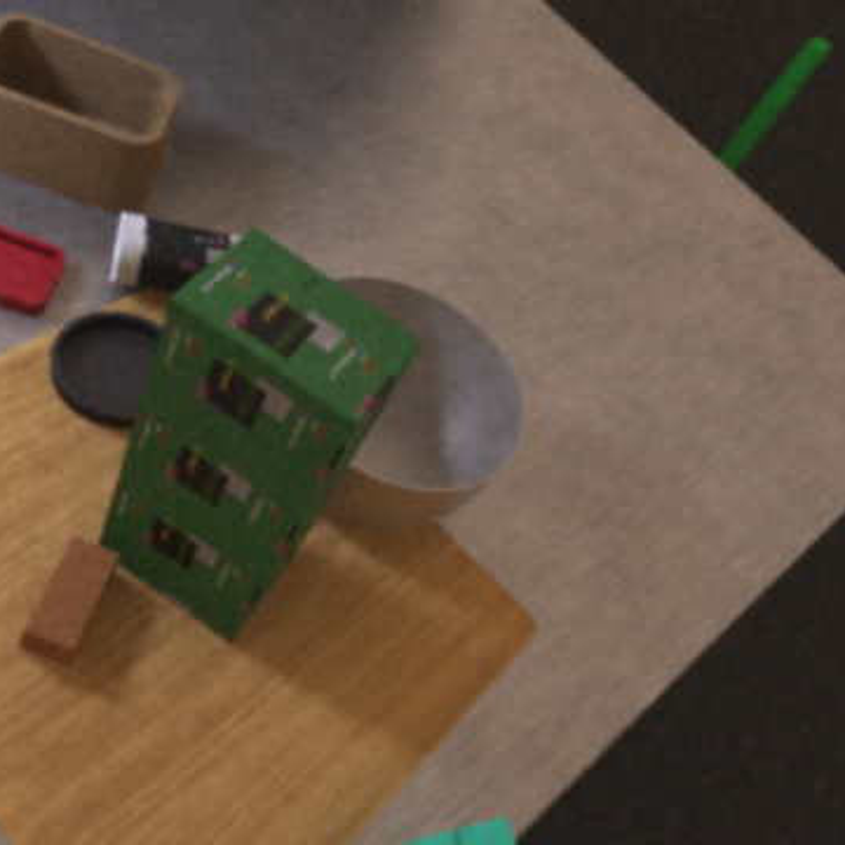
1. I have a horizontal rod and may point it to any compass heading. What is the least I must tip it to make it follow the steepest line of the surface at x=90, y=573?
around 0 degrees
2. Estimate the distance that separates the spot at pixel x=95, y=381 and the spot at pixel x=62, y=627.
around 189 mm
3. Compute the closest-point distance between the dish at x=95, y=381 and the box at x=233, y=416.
around 40 mm
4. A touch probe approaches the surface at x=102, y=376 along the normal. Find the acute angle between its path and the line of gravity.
around 0 degrees
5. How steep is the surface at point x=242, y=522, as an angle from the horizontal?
around 90 degrees
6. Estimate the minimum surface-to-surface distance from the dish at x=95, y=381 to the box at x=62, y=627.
around 96 mm
